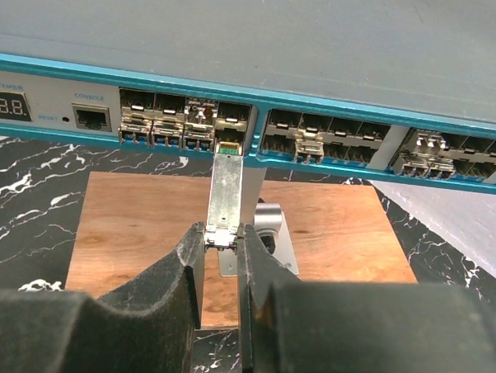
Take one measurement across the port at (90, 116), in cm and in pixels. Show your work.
Real span ≈ 1.6 cm
Endpoints: (74, 115), (109, 119)
Span in pixels = sqrt((109 - 74)^2 + (119 - 115)^2) = 35 px
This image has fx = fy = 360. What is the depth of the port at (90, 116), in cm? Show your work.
Distance from the camera = focal length * real span / span in pixels = 360 * 1.6 / 35 = 16.5 cm
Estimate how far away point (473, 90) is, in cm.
18.5
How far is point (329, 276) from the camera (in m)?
0.456
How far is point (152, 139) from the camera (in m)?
0.162
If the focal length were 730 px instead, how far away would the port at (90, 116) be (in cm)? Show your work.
Distance from the camera = focal length * real span / span in pixels = 730 * 1.6 / 35 = 33.4 cm
